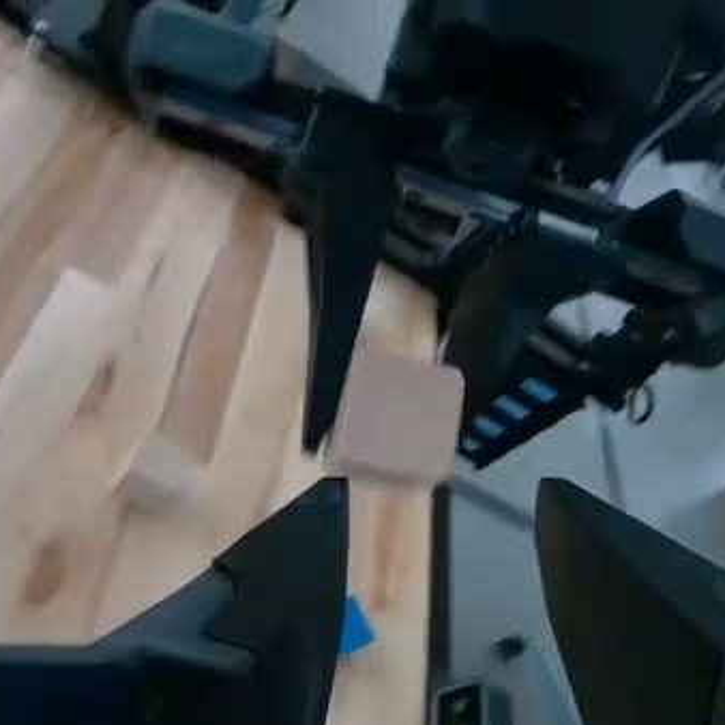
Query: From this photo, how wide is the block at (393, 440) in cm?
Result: 3.0 centimetres
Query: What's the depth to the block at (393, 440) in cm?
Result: 17.7 centimetres
